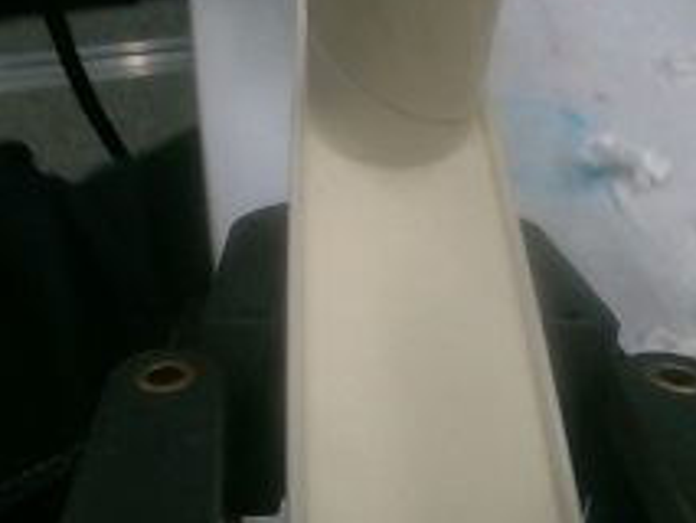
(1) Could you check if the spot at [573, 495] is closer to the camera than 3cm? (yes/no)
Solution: no
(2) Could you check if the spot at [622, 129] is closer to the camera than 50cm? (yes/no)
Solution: yes
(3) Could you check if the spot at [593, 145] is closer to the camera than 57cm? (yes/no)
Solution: yes
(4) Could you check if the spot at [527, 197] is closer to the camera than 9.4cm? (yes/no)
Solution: no
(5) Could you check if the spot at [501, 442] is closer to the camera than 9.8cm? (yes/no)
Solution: yes
